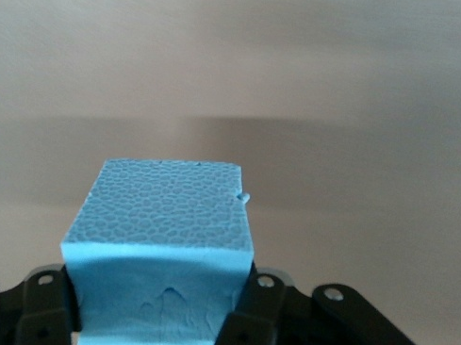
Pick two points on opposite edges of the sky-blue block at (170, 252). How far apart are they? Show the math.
Real size ≈ 5.8 cm
Opposite edges: (62, 252), (253, 252)
Size in the image = 253 - 62 = 191 px
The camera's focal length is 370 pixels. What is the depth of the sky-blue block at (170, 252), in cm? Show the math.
Distance from the camera = focal length · real size / size in the image = 370 · 5.8 / 191 = 11.2 cm
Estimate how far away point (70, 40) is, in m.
0.239
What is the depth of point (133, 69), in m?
0.243
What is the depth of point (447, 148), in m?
0.246
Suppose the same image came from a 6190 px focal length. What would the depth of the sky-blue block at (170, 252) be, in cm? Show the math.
Distance from the camera = focal length · real size / size in the image = 6190 · 5.8 / 191 = 188.0 cm
